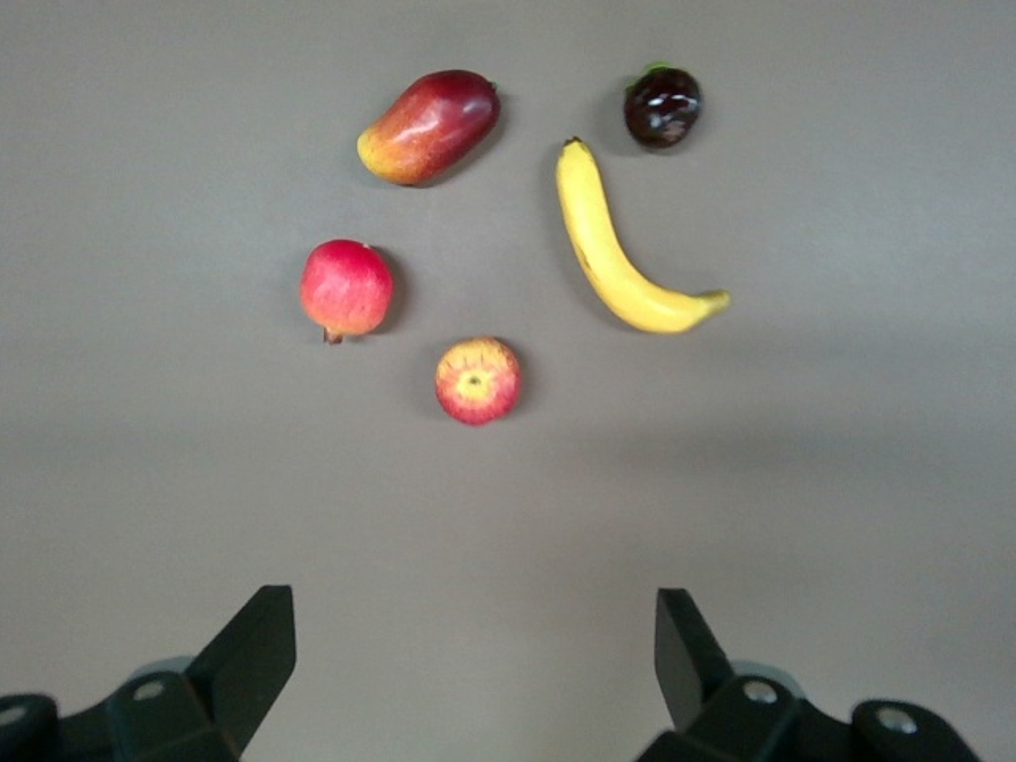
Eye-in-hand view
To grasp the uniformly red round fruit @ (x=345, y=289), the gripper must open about 77 millimetres.
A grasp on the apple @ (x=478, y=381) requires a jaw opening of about 71 millimetres.
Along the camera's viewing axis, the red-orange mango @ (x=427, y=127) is 481 millimetres out.
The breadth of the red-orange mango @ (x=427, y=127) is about 66 millimetres.
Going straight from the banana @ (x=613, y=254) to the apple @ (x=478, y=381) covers 152 millimetres.
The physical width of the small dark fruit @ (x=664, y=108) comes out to 58 millimetres.
